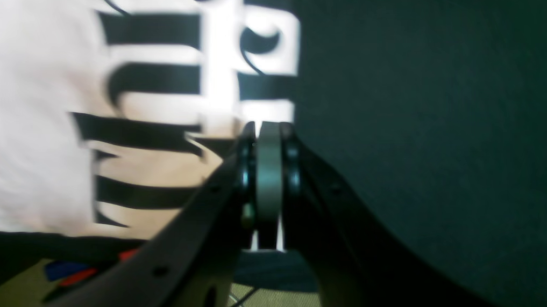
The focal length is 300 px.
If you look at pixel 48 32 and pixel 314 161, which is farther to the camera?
pixel 48 32

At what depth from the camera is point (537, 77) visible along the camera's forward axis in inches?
6.66

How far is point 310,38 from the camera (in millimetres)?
176

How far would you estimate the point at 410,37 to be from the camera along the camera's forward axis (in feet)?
0.56

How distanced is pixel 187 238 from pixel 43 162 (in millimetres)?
176

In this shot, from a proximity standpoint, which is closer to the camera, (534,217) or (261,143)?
(261,143)

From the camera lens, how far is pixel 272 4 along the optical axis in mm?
171

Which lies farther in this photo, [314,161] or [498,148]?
[498,148]

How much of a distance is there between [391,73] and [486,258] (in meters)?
0.14

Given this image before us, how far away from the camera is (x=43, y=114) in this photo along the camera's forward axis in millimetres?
184

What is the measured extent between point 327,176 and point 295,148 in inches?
0.67

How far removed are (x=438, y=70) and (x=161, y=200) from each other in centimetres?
18.3

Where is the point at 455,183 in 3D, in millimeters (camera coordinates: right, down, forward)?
(116, 19, 186)

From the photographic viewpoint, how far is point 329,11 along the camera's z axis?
17.2 cm

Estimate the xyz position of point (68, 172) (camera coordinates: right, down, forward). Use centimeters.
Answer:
(-13.0, 1.2, 18.7)

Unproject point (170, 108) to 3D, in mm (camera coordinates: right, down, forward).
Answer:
(-61, -27, 178)

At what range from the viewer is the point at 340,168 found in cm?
19.1

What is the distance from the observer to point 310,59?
17.9 cm

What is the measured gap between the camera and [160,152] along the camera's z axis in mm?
182

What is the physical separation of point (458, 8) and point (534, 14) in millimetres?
41

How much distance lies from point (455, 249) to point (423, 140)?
0.08 metres
